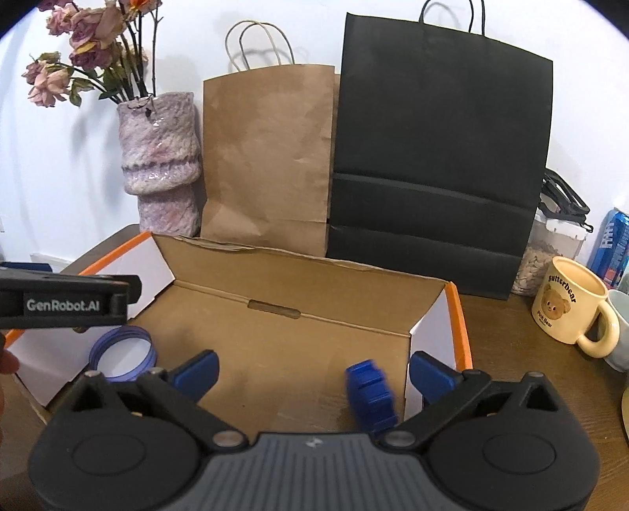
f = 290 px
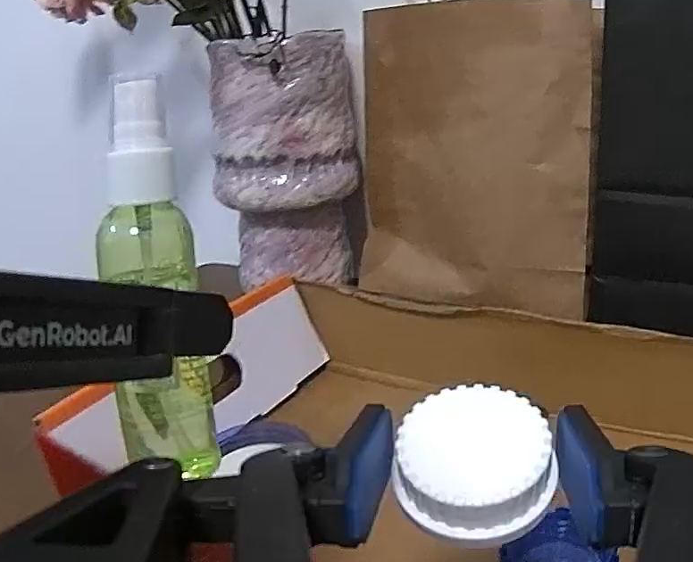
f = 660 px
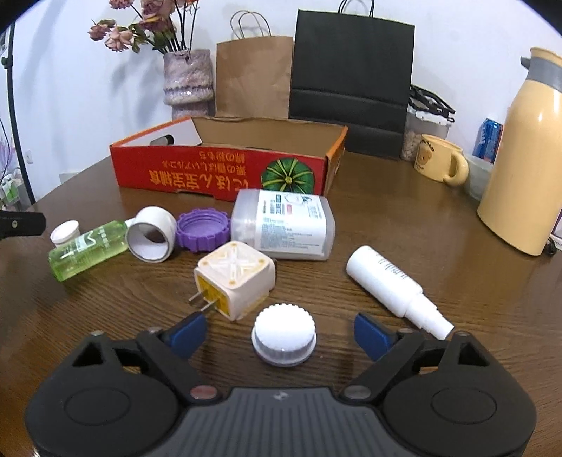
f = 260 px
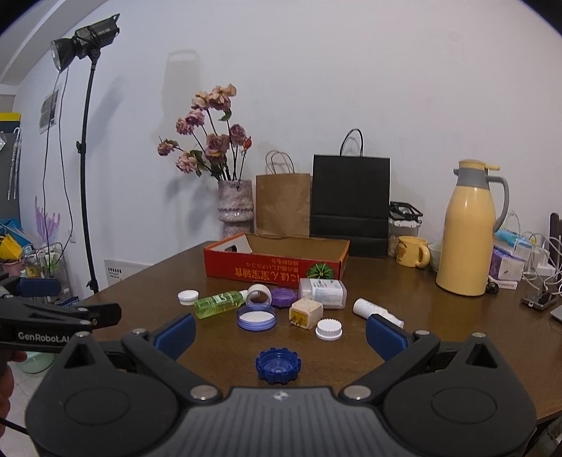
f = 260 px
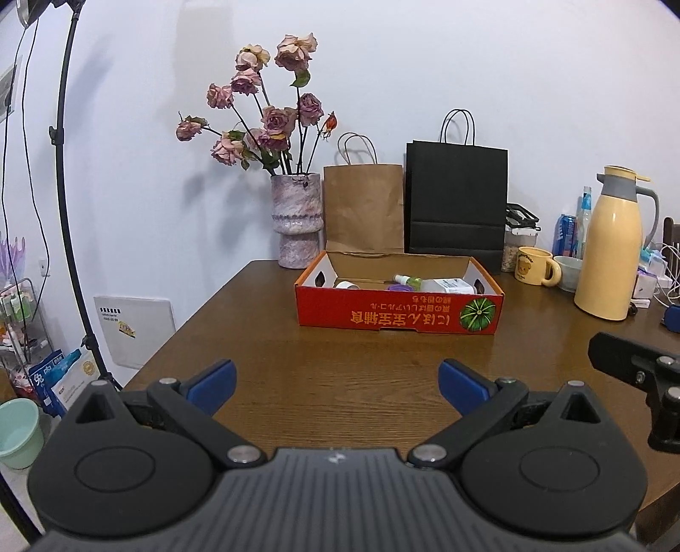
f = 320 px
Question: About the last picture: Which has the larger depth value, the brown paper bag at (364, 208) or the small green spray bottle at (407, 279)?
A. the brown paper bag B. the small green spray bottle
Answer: A

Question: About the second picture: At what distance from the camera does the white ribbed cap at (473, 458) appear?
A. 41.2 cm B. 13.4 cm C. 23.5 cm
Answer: B

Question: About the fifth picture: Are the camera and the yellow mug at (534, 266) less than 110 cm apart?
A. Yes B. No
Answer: A

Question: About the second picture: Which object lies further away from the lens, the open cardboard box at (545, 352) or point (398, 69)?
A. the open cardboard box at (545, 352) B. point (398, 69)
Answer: B

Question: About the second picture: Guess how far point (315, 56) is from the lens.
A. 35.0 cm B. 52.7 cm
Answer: B

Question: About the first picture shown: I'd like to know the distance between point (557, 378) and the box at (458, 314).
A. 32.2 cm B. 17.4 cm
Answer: B

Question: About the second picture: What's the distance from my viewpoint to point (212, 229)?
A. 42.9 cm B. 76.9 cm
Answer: B

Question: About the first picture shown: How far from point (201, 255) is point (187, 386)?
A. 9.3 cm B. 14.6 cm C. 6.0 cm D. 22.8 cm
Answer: D

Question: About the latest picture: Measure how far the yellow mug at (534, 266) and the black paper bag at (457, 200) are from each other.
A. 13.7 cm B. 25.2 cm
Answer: B

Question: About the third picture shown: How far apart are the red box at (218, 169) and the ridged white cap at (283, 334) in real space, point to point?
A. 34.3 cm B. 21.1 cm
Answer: B

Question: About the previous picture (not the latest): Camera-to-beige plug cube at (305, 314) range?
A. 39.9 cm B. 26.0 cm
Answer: A

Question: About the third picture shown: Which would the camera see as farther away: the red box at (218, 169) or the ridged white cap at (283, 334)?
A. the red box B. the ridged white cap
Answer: A

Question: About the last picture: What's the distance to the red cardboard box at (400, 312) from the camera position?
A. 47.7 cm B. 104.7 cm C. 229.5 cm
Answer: A

